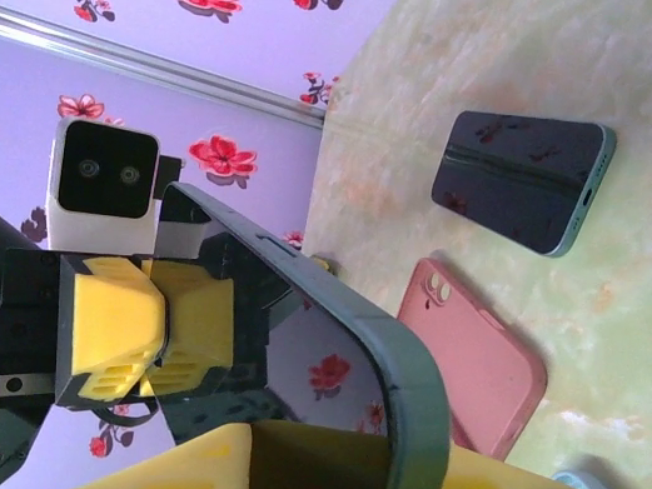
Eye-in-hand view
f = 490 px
The actual distance between the spot at 8,236 and the spot at 152,484 is close to 9.5 in.
When the spot at 20,340 and the spot at 463,221 are compared by camera distance, the farther is the spot at 463,221.
Straight-line distance, the spot at 155,66 to the spot at 20,340: 28.2 in.
As the crow flies, the spot at 173,334 to the spot at 463,221 is 9.7 in.
The offset in depth of the spot at 155,66 relative to the spot at 152,484 is 29.1 in.
From the lens, the spot at 173,334 is about 6.2 in away.
Along the camera's viewing axis, the spot at 8,236 is 10.1 in out.
The distance between the camera and the spot at 313,257 comes out to 26.6 in.
